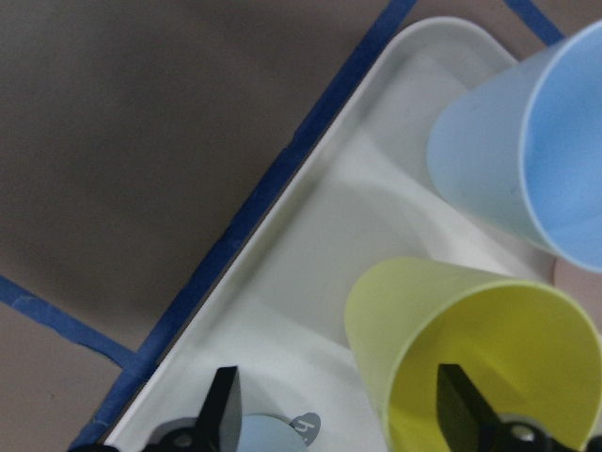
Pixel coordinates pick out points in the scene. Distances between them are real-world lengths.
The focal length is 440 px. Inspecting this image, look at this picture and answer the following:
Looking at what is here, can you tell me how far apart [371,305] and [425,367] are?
0.055 m

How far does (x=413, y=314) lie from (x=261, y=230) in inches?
3.24

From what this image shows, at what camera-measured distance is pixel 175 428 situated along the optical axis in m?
0.113

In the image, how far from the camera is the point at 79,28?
175mm

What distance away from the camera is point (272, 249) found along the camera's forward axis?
19.8 centimetres

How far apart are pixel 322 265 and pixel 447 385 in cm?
7.9

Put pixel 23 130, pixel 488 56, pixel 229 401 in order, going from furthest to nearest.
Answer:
pixel 488 56, pixel 23 130, pixel 229 401

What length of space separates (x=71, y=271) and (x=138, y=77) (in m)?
0.087

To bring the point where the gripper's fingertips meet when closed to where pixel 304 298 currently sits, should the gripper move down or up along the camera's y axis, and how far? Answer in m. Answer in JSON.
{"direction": "up", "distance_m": 0.025}

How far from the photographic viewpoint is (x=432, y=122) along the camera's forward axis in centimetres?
20.1

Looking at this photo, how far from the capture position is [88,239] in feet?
0.612

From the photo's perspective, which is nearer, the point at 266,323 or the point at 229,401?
the point at 229,401

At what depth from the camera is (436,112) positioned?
7.92 inches

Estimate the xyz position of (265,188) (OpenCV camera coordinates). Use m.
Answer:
(-0.017, -0.018, 0.197)

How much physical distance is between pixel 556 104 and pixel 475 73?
3.9cm

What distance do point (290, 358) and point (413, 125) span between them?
12.3 centimetres

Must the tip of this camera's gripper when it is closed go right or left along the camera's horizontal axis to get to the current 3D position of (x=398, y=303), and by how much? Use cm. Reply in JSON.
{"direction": "right", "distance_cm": 2.1}

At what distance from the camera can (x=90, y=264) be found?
188 millimetres

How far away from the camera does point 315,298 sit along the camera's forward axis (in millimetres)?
205

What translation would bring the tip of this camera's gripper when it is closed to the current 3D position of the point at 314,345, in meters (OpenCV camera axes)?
(-0.007, -0.001, 0.048)

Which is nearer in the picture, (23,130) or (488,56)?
(23,130)

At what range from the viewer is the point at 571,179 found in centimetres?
17.8

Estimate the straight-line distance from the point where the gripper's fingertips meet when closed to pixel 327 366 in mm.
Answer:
52

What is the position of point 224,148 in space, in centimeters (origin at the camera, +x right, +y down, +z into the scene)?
(-3.5, -3.5, 19.1)

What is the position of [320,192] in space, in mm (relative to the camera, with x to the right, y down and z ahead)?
(8, -16, 198)

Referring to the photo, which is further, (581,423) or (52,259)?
(52,259)

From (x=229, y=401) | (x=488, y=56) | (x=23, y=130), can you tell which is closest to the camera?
(x=229, y=401)
